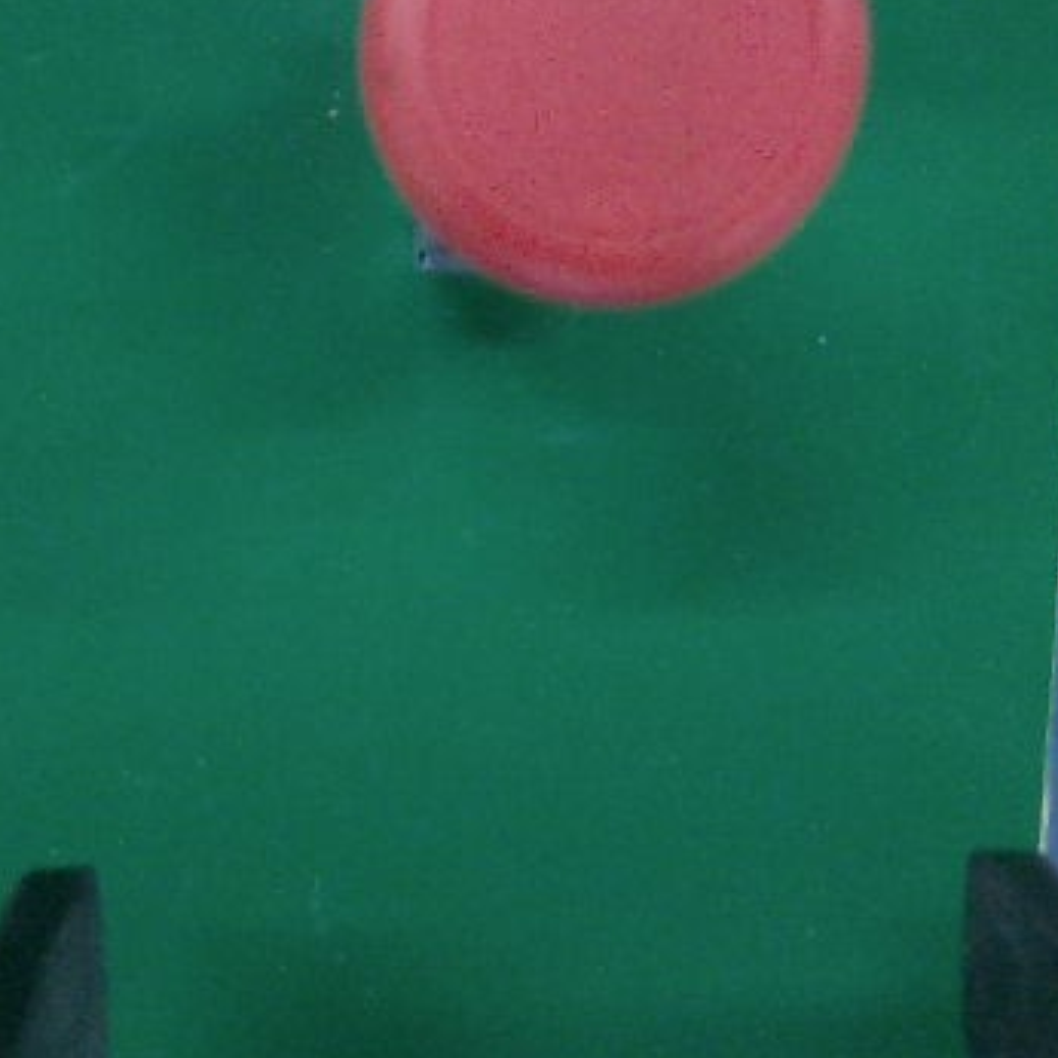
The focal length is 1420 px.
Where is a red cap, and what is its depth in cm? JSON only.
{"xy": [613, 41], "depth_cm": 12.8}
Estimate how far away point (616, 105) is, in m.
0.129
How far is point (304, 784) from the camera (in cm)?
18.6
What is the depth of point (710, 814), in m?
0.189
